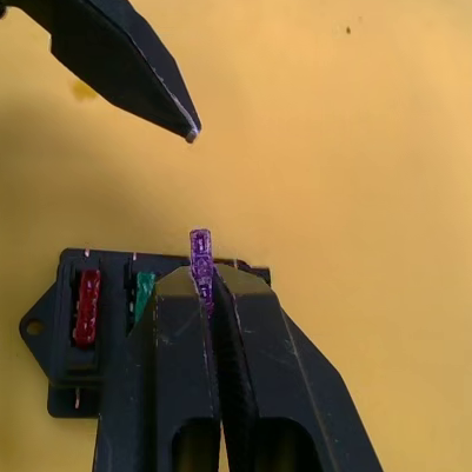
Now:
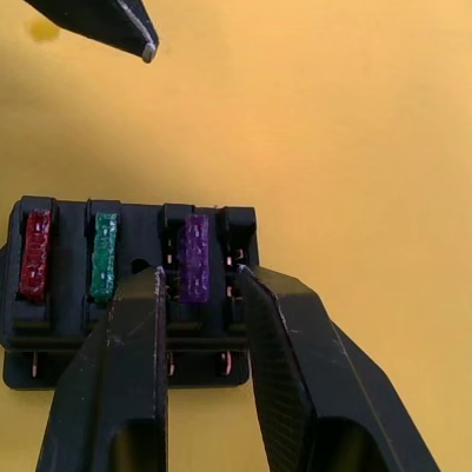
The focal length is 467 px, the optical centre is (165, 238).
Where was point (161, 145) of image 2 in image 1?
[188, 198]
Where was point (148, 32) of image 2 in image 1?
[193, 120]
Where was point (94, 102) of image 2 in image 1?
[129, 157]
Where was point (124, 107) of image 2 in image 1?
[155, 162]
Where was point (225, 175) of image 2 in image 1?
[243, 227]
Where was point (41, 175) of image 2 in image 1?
[82, 224]
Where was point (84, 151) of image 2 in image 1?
[119, 202]
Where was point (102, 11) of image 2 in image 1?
[154, 97]
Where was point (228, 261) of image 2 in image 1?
hidden
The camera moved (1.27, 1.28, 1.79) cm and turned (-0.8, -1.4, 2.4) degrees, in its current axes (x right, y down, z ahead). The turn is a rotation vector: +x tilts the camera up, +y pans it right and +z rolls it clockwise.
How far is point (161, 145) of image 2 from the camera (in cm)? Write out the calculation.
In image 1: (188, 198)
Lens distortion: small
With the camera's turn undone = (188, 198) rotated by (0.8, 1.4, -2.4) degrees = (198, 190)
Disparity in y = 190 − 145 = 45 px
Pixels from centre = 190 − 238 = -48 px
Depth = (focal length × move down − pixels from centre × move ahead) / disparity = (467 × 1.28 − (-48) × 1.79) / 45 = (597.76 − (-85.92)) / 45 = 683.68 / 45 = 15.2 cm
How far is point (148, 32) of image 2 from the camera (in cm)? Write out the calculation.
In image 1: (193, 120)
Lens distortion: small
With the camera's turn undone = (193, 120) rotated by (0.8, 1.4, -2.4) degrees = (199, 112)
Disparity in y = 112 − 32 = 80 px
Pixels from centre = 112 − 238 = -126 px
Depth = (focal length × move down − pixels from centre × move ahead) / disparity = (467 × 1.28 − (-126) × 1.79) / 80 = (597.76 − (-225.54)) / 80 = 823.3 / 80 = 10.3 cm
